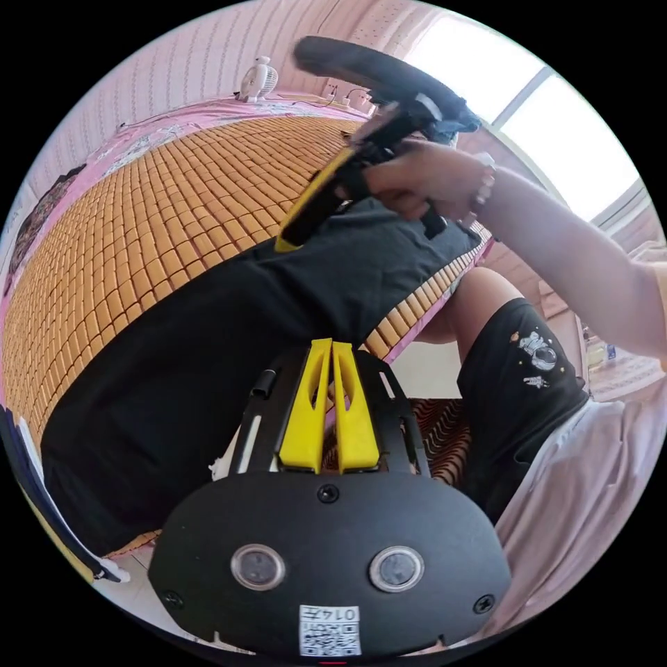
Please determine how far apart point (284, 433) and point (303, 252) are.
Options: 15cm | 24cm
24cm
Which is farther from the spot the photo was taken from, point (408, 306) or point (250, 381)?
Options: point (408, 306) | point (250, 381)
point (408, 306)
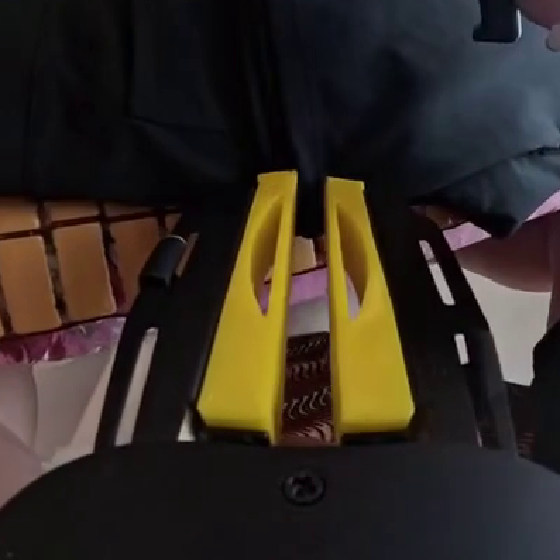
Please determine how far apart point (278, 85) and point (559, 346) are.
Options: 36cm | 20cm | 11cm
36cm
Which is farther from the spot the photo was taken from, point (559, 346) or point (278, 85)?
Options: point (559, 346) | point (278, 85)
point (559, 346)
